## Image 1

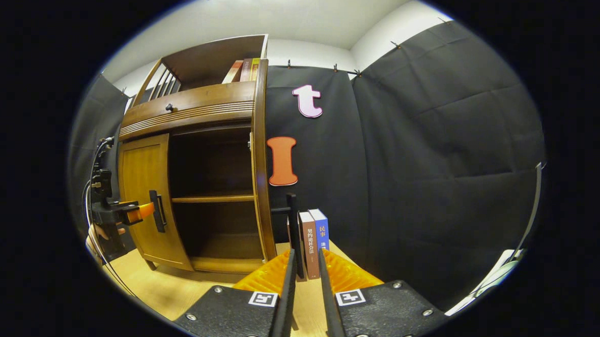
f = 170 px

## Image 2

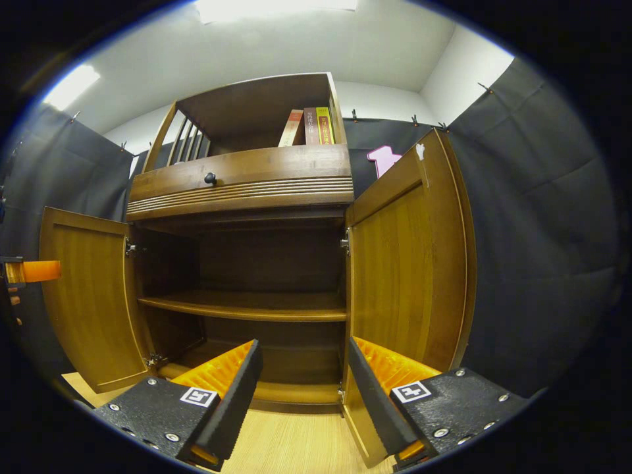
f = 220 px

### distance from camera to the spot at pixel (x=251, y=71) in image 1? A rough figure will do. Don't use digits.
Five hundred eighty-six millimetres.

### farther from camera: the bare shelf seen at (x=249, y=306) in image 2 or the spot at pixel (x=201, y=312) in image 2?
The bare shelf seen at (x=249, y=306) in image 2.

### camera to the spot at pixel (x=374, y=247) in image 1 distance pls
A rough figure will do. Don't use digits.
Eight hundred eighty millimetres.

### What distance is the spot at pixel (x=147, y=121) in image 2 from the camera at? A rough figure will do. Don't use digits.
One thousand one hundred sixty millimetres.

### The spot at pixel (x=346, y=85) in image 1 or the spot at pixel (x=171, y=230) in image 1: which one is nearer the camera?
The spot at pixel (x=171, y=230) in image 1.

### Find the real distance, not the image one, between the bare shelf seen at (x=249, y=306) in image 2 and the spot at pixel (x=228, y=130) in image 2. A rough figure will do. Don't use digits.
Eight hundred sixty-four millimetres.

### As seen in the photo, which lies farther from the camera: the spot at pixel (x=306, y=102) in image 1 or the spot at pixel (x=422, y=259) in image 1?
The spot at pixel (x=306, y=102) in image 1.

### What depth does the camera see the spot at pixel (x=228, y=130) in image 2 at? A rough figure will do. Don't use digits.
Eight hundred six millimetres.

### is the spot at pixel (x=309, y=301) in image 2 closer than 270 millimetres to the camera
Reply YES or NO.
NO.

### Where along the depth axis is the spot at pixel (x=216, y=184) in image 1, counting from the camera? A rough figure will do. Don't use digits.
Seven hundred sixty-one millimetres.

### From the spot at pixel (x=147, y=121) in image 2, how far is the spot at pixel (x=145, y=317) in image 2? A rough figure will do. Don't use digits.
One thousand nine hundred thirty-nine millimetres.

